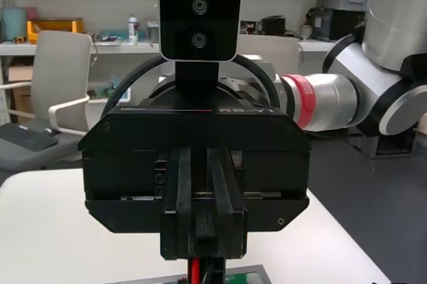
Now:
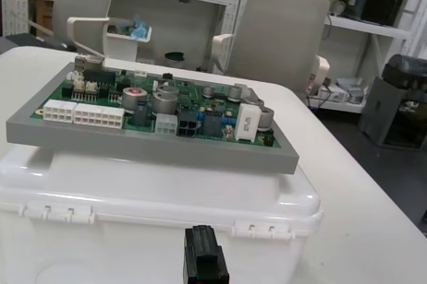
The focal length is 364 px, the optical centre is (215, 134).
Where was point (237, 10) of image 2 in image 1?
hidden
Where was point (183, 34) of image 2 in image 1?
hidden
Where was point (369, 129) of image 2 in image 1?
[358, 143]
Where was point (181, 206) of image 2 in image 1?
out of view
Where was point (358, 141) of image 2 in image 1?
[350, 157]
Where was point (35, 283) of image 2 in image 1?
out of view
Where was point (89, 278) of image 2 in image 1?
out of view
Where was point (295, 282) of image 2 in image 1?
out of view
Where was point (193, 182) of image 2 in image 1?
out of view
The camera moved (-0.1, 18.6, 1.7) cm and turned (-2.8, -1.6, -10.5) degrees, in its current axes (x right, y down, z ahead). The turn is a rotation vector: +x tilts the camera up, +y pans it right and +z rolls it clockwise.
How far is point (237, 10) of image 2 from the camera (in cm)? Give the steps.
In image 1: hidden, so can't triangulate
Depth by eye ≈ 248.6 cm
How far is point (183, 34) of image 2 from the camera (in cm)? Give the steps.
In image 1: hidden, so can't triangulate
Depth by eye ≈ 269.5 cm
